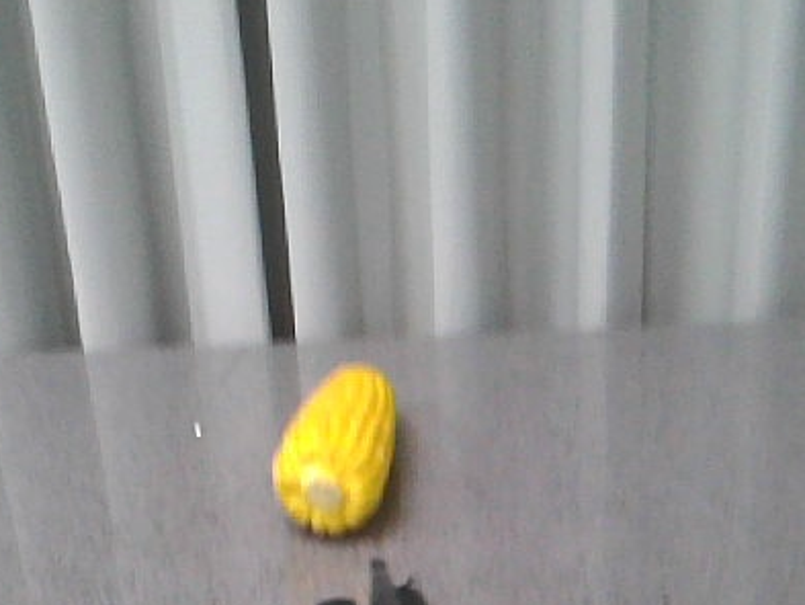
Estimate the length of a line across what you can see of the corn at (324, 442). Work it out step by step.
Actual span ≈ 5.2 cm
Edges: (286, 430), (391, 465)
Span in pixels = √((391 - 286)² + (465 - 430)²) = 111 px
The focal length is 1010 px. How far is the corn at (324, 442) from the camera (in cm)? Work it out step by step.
Depth = focal length · actual span / span in pixels = 1010 · 5.2 / 111 = 47.3 cm
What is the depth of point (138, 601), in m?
0.412
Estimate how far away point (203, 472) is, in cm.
54.3
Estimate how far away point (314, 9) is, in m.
0.729
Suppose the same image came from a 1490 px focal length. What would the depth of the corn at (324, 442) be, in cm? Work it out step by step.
Depth = focal length · actual span / span in pixels = 1490 · 5.2 / 111 = 69.8 cm
